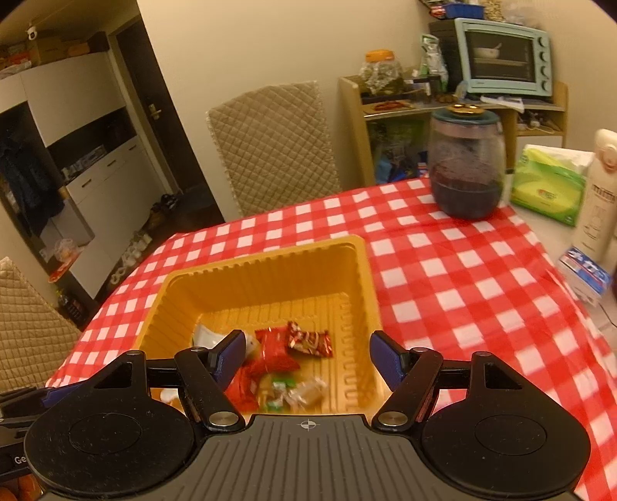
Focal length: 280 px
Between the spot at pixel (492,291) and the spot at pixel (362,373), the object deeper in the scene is the spot at pixel (492,291).
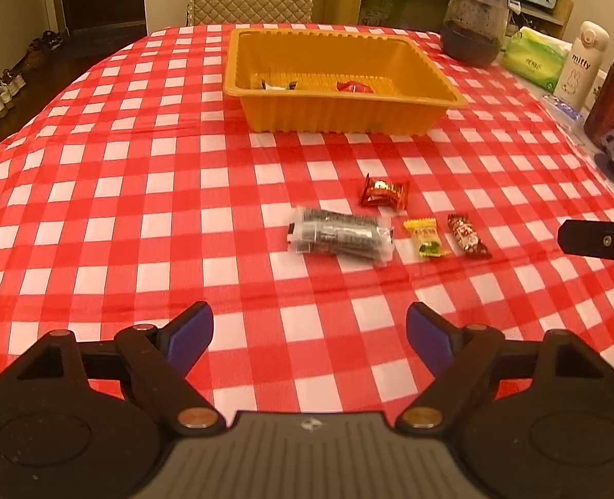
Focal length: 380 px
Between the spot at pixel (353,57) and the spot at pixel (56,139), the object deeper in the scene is the spot at pixel (353,57).
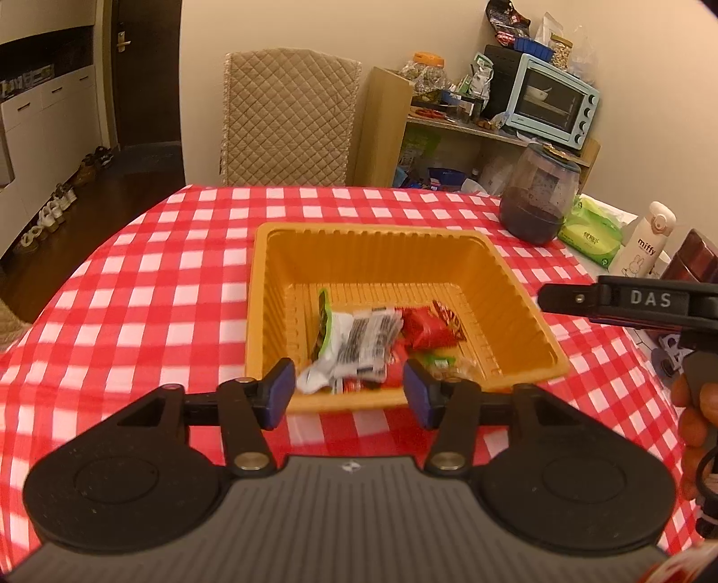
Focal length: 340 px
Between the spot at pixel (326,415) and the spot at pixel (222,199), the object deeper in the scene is the spot at pixel (222,199).
